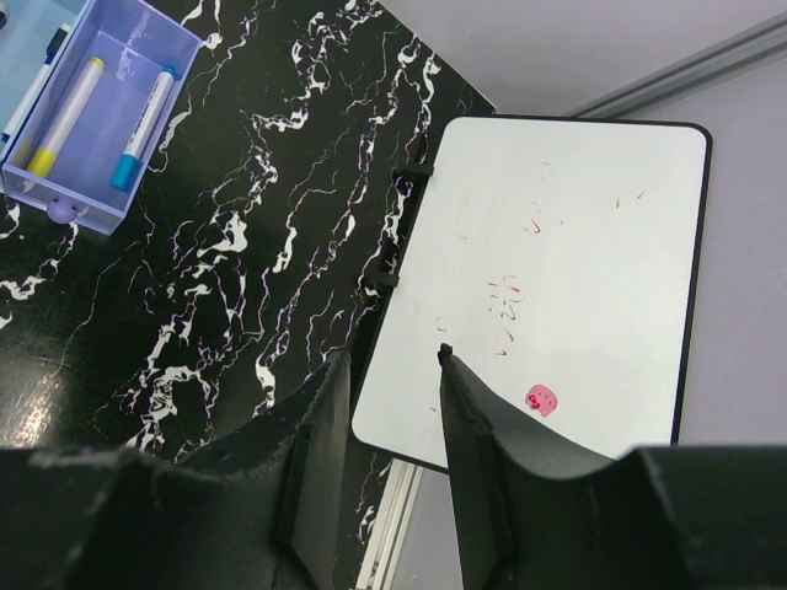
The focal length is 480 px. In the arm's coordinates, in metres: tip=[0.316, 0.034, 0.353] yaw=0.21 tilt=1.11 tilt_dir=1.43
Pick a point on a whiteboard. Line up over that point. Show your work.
Whiteboard: at (547, 264)
Where the gripper would land: (180, 365)
Error right in the image ≈ 0.323 m
Error up in the image ≈ 0.101 m
Image right, in the arm's axes = (cos(yaw), sin(yaw)) = (cos(0.21), sin(0.21)) = (0.978, 0.208)
Image up, in the arm's axes = (-sin(yaw), cos(yaw)) = (-0.208, 0.978)
Move = error right × image right + error up × image up = 0.323 × (0.978, 0.208) + 0.101 × (-0.208, 0.978) = (0.295, 0.166) m
New position = tip + move = (0.316, 0.034) + (0.295, 0.166) = (0.611, 0.200) m
Distance to move = √(0.295² + 0.166²) = 0.338 m
Lined up before moving (within 0.02 m)? 0.338 ≥ 0.02, so no
